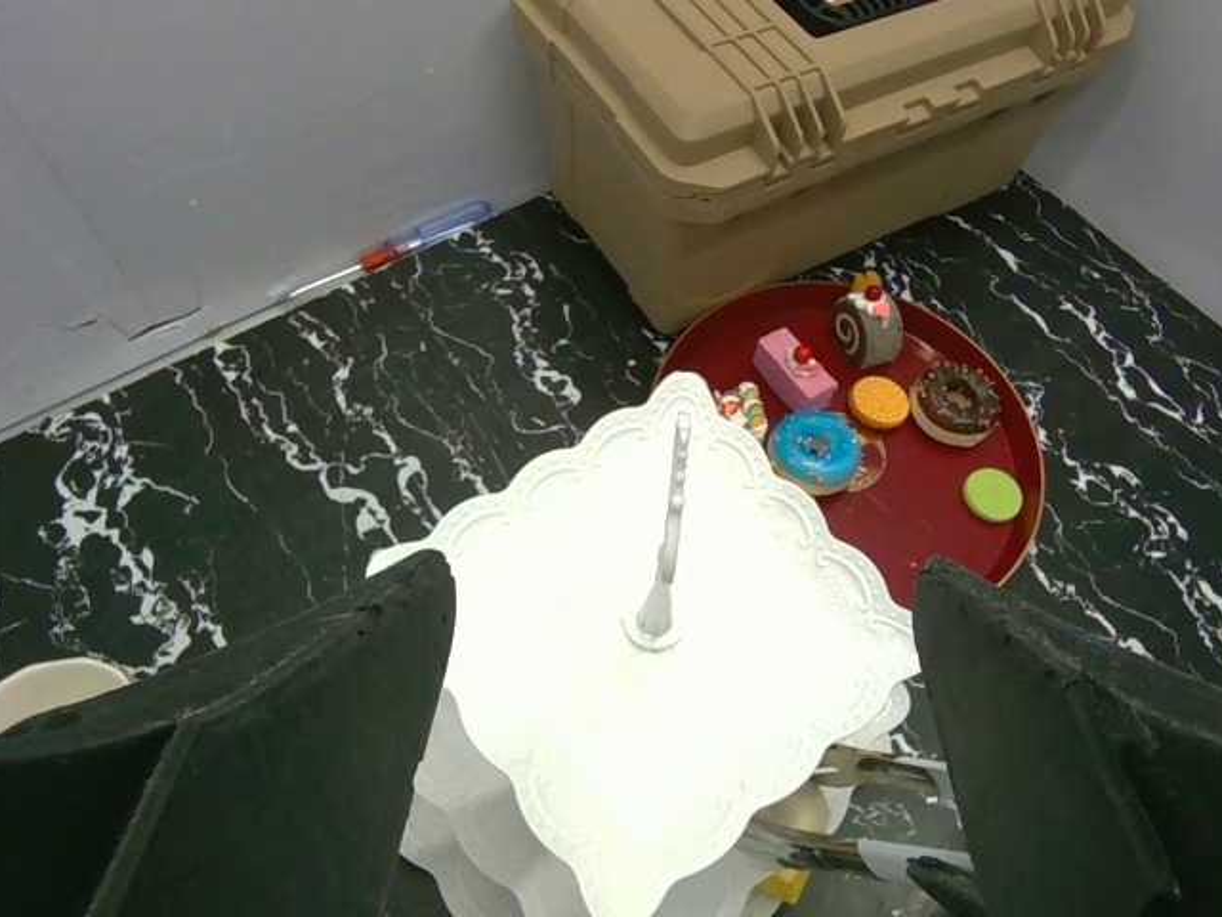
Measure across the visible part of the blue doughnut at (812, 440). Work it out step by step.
Physical size ≈ 5.8 cm
Edge pixels: (815, 411), (815, 486)
Apparent size = 486 - 411 = 75 px
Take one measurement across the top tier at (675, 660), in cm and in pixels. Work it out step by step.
Physical size ≈ 14.6 cm
Edge pixels: (533, 460), (776, 801)
Apparent size = √((776 - 533)² + (801 - 460)²) = 419 px
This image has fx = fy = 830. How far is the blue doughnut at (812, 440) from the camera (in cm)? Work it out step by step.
Depth = focal length · physical size / apparent size = 830 · 5.8 / 75 = 64.2 cm
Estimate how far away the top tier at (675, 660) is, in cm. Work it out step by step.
Depth = focal length · physical size / apparent size = 830 · 14.6 / 419 = 28.9 cm
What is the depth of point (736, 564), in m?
0.305
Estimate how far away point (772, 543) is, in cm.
30.9
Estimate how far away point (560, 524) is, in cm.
30.3
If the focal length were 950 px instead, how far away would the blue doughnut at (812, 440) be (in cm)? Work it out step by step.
Depth = focal length · physical size / apparent size = 950 · 5.8 / 75 = 73.5 cm
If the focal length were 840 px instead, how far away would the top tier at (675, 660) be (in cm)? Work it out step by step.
Depth = focal length · physical size / apparent size = 840 · 14.6 / 419 = 29.3 cm
